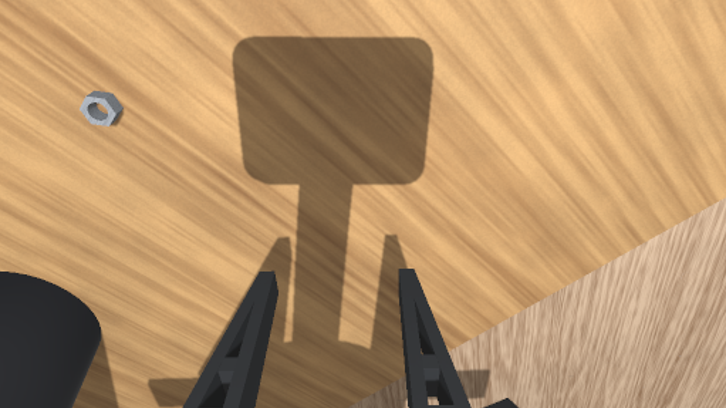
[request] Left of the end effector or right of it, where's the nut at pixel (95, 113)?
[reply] Left
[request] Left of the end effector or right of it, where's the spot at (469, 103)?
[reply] Right
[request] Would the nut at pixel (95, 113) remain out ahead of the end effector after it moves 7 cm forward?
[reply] No
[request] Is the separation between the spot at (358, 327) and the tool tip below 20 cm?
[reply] Yes
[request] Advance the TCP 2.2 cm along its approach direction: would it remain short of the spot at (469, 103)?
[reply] Yes
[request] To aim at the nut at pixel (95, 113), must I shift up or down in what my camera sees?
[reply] Up
